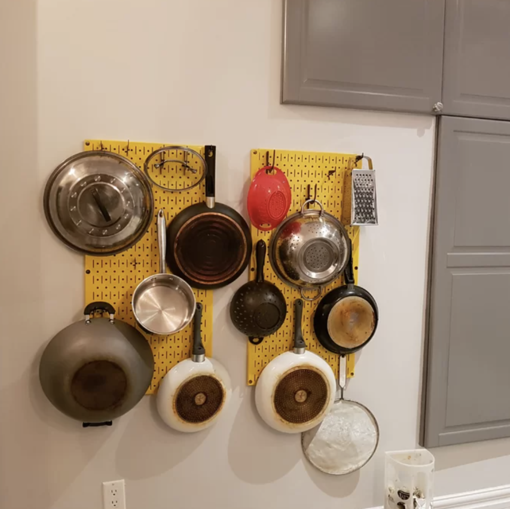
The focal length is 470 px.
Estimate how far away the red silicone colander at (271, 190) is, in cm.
151.2
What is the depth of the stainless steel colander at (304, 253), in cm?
158.9
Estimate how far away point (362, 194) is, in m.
1.604
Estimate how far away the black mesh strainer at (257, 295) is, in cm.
157.7
